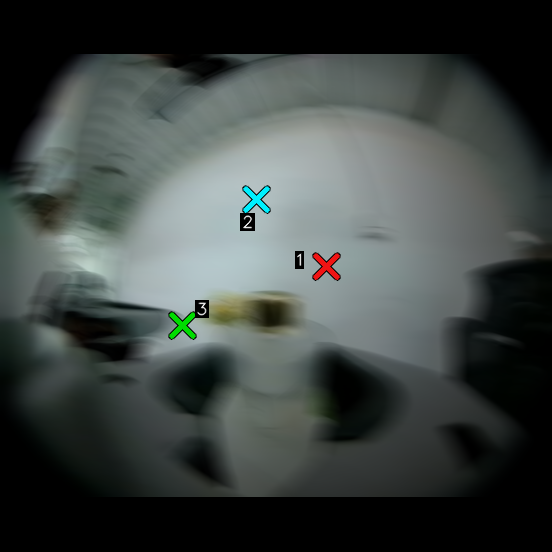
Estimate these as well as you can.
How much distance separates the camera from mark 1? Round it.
17 in
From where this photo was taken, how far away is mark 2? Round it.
22 in
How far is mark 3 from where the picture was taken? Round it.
24 in
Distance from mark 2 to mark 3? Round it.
30 in
